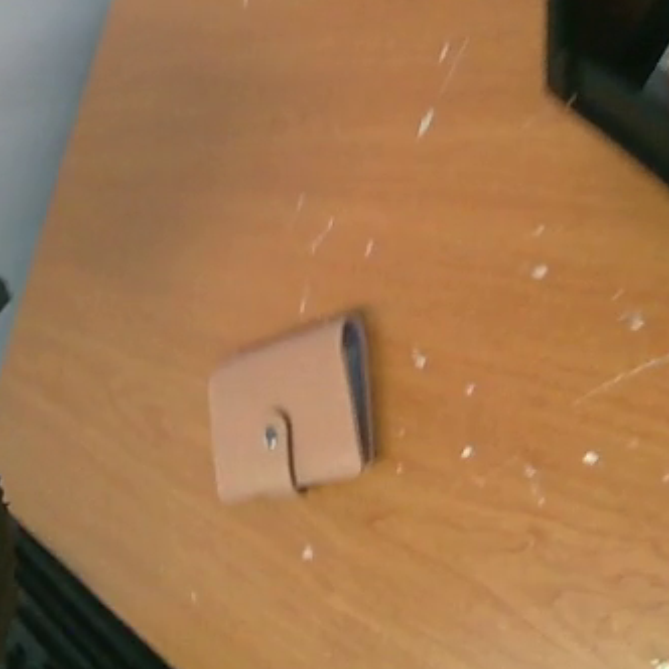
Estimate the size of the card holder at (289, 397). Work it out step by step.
Real size: about 7.7 cm
Opposite edges: (283, 338), (299, 490)
Size in the image = sqrt((299 - 283)^2 + (490 - 338)^2) = 153 px
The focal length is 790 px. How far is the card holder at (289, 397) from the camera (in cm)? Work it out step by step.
Distance = focal length * real size / size in the image = 790 * 7.7 / 153 = 39.8 cm
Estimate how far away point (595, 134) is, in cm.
33.6
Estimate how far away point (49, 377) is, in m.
0.630
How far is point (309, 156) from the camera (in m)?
0.467
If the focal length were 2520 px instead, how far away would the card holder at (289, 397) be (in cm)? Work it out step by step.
Distance = focal length * real size / size in the image = 2520 * 7.7 / 153 = 126.8 cm
